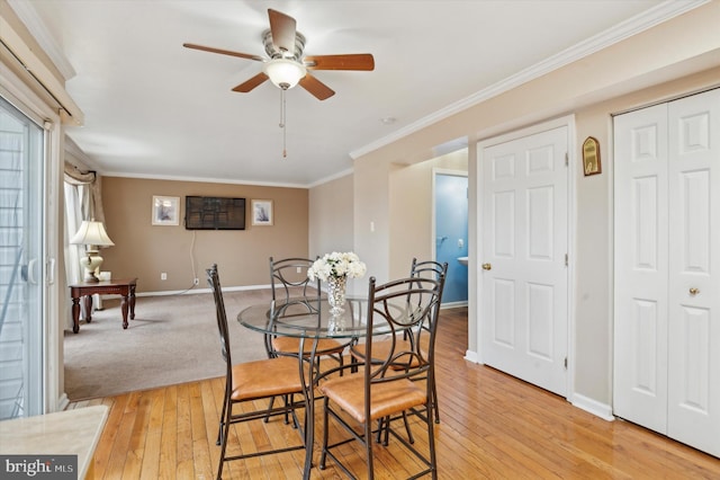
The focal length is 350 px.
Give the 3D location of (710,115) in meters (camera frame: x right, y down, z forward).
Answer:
(1.89, -0.67, 1.89)

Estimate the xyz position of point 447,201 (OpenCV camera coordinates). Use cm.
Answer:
(134, -60, 540)

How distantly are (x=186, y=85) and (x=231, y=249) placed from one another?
16.2ft

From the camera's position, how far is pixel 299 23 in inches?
76.5

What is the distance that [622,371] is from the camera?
2242mm

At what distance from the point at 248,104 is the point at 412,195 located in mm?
2228

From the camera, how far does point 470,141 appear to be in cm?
322

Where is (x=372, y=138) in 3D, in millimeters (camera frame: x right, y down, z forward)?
(156, -1227, 4223)

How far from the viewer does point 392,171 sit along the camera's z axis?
423cm

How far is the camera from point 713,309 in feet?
6.18

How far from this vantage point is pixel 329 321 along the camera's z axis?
199 cm

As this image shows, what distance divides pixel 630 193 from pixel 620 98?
0.60 metres

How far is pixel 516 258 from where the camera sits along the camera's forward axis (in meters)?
2.89

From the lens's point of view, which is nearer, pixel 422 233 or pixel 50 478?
pixel 50 478

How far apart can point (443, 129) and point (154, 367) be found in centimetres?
342

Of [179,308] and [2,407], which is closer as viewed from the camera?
[2,407]

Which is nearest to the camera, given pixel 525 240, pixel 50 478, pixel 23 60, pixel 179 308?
pixel 50 478

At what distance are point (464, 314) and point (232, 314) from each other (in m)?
3.39

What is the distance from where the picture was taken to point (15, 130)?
1916 millimetres

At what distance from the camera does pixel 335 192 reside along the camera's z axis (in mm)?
6867

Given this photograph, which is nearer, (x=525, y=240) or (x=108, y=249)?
(x=525, y=240)

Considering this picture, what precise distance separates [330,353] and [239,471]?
28.5 inches

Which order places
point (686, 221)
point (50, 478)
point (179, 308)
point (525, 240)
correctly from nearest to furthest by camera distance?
point (50, 478) → point (686, 221) → point (525, 240) → point (179, 308)
